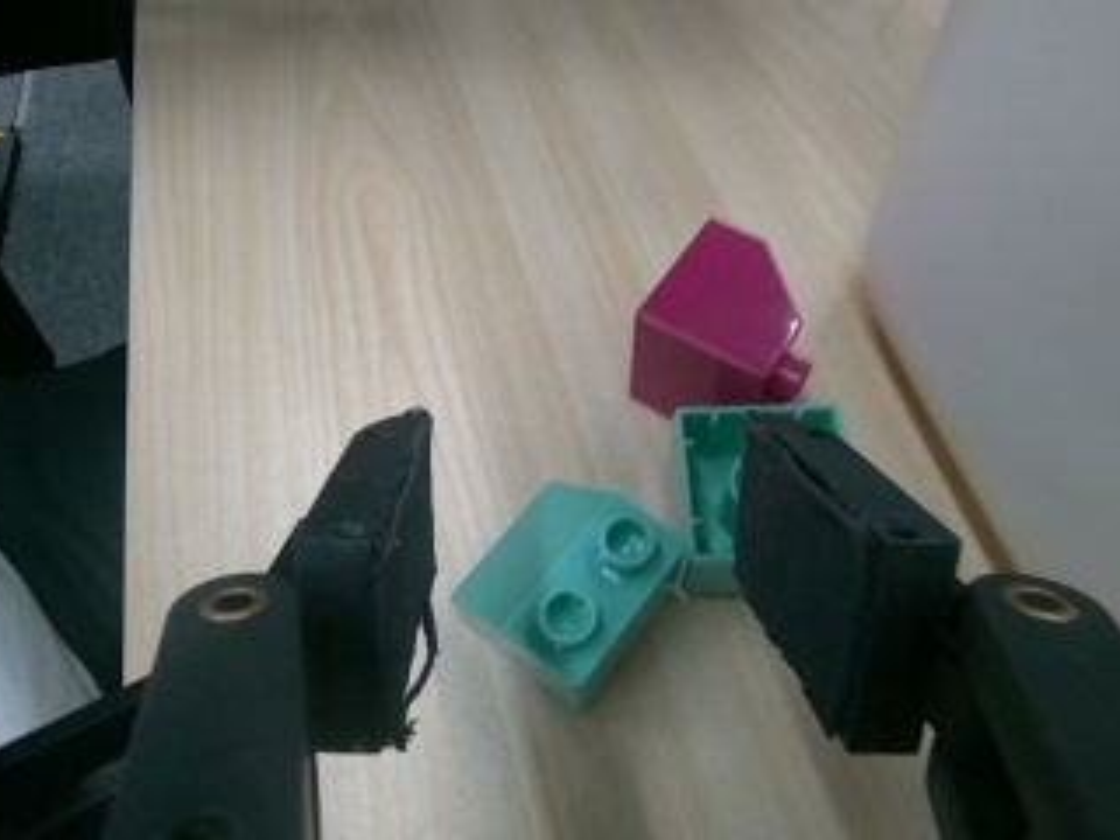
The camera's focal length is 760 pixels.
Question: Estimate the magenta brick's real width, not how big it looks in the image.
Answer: 31 millimeters

